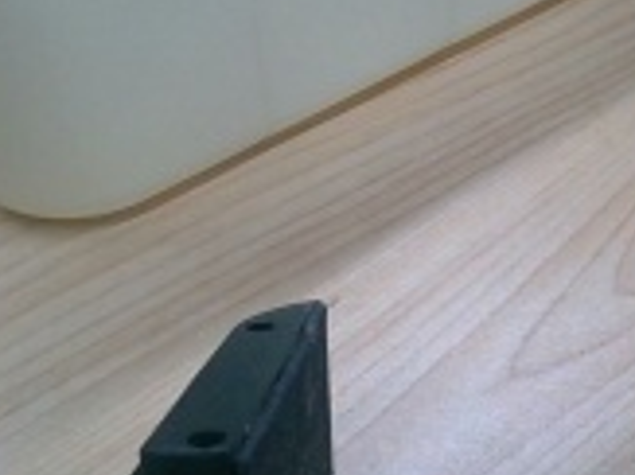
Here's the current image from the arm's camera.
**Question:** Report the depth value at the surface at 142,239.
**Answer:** approximately 18.4 cm

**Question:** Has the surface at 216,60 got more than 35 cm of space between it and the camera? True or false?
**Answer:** false

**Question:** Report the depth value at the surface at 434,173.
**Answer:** approximately 19.3 cm

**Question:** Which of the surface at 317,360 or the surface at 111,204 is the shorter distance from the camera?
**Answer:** the surface at 317,360

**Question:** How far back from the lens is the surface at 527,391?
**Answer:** approximately 14.6 cm

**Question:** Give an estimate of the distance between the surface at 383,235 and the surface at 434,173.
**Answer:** approximately 2.4 cm

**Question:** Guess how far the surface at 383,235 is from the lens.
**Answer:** approximately 17.9 cm

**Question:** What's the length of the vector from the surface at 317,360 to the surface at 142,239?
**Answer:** approximately 9.7 cm

